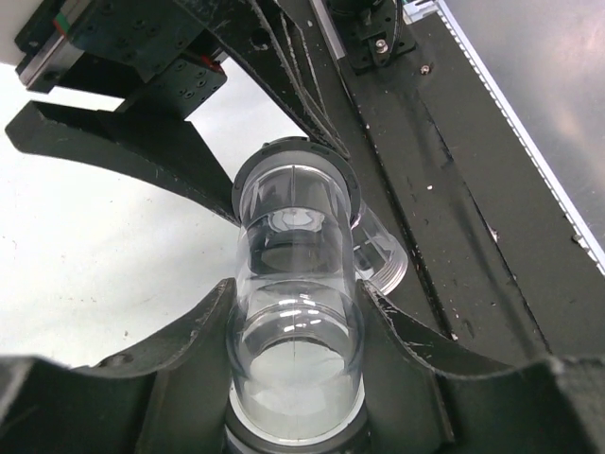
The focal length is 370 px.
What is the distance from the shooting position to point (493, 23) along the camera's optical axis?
1.224 feet

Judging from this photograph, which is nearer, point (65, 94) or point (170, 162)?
point (170, 162)

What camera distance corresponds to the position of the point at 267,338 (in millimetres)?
109

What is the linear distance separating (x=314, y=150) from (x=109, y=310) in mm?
303

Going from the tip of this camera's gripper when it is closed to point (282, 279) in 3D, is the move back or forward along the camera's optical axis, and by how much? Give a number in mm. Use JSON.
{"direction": "back", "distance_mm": 27}

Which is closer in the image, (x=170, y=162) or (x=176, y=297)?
(x=170, y=162)

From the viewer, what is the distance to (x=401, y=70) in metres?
0.380

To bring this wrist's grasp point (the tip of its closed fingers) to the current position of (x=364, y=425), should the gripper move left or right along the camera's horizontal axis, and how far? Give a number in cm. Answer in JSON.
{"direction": "right", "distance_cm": 2.1}

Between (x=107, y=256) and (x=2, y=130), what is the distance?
0.303 metres

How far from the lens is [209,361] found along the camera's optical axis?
86 millimetres

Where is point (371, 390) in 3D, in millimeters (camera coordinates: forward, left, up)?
(106, -19, -46)

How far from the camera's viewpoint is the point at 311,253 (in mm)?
131

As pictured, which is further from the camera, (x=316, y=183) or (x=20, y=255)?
(x=20, y=255)

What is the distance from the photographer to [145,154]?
0.173m

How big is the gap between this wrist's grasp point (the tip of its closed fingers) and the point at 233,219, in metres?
0.074

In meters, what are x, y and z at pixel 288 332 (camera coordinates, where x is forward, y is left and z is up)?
(0.110, 0.005, -0.030)

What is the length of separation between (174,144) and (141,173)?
0.098ft

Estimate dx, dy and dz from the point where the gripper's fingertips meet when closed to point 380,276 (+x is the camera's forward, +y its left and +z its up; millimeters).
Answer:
(59, -44, -9)

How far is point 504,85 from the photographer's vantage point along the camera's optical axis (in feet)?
1.137

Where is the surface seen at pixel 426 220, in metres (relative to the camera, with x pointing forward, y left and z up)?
(0.322, -0.106, 0.008)

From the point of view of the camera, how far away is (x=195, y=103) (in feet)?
0.698

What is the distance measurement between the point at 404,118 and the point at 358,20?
13.6 centimetres

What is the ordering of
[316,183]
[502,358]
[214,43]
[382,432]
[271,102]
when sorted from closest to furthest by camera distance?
[382,432] → [316,183] → [214,43] → [502,358] → [271,102]

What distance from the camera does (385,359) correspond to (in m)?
0.089

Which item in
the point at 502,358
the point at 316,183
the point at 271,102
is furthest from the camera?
the point at 271,102

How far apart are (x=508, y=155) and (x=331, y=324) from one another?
285mm
